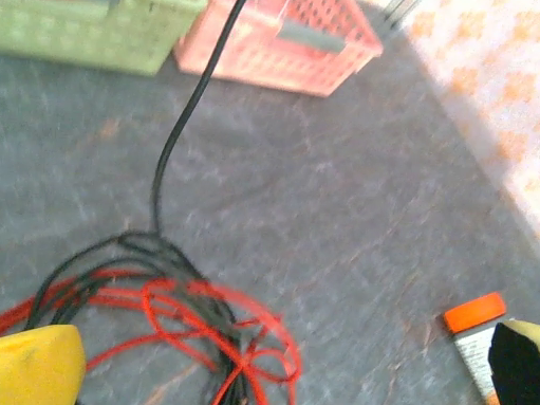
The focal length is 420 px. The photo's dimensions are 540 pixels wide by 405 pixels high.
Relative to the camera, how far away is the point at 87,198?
0.260 m

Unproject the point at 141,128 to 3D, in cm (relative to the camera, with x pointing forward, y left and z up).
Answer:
(31.2, 9.7, 5.6)

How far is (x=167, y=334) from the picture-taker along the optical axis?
0.242 m

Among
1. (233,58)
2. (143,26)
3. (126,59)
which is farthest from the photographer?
(233,58)

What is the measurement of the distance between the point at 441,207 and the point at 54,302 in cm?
42.7

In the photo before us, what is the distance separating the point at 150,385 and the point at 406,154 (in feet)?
1.338

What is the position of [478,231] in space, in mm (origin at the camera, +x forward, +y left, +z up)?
(518, -263, -36)

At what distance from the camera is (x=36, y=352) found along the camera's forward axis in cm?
8.1

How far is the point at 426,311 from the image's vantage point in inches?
15.01

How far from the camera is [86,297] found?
22.7 centimetres

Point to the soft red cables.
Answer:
(152, 309)

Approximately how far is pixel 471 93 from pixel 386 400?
0.583 meters

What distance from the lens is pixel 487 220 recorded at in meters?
0.549

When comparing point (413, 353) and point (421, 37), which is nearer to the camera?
point (413, 353)

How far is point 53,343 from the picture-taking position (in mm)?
86

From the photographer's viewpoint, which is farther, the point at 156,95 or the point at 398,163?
the point at 398,163

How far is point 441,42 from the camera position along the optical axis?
0.741 m

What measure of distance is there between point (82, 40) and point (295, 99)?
0.732ft
